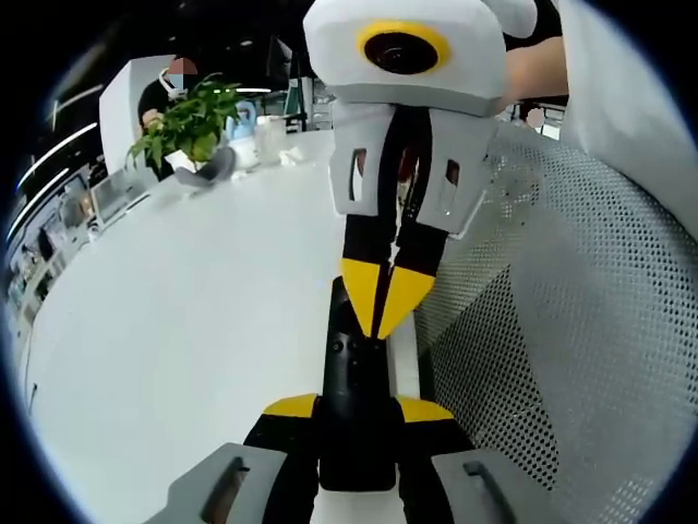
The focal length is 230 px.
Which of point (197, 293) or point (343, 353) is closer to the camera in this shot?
point (343, 353)

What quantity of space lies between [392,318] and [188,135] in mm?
635

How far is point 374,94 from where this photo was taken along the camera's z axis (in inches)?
2.86

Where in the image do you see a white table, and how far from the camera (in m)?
(184, 295), 0.186 m

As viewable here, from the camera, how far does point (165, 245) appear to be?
0.262 metres

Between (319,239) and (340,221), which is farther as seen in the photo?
(340,221)

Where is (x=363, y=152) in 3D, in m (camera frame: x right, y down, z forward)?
(0.001, -0.057, 0.091)

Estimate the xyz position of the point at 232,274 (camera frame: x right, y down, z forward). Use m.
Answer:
(-0.131, -0.007, 0.209)

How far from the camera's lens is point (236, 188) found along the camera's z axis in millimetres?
413

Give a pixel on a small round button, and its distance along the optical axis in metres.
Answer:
(338, 347), 0.123 metres

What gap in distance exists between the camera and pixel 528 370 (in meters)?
0.118

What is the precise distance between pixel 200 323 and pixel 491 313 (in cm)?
24.2

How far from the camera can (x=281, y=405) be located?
84 millimetres

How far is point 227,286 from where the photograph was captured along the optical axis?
0.196 m

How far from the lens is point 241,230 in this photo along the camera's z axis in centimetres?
27.2

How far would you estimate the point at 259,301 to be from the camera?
0.599 feet

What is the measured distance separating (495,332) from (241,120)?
68.0 cm

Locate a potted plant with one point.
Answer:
[188, 122]

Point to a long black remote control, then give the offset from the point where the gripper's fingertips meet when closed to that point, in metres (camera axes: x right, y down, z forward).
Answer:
(351, 383), offset (-0.002, 0.001, -0.017)

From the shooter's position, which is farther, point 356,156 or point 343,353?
point 343,353
